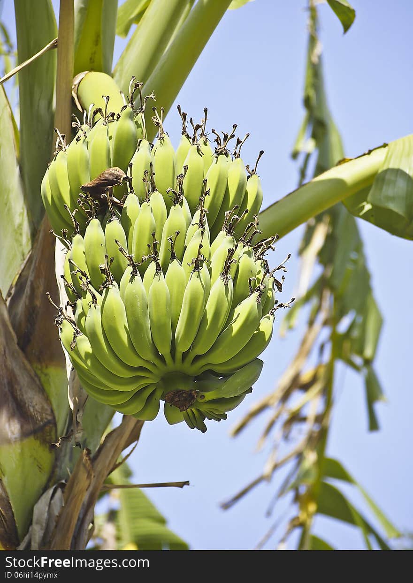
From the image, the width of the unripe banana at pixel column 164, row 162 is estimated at 3 centimeters.
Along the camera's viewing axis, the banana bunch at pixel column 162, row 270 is 120 centimeters out.
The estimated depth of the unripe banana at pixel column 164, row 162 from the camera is 127 centimeters.
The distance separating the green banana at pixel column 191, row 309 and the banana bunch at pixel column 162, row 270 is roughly 7 centimeters.
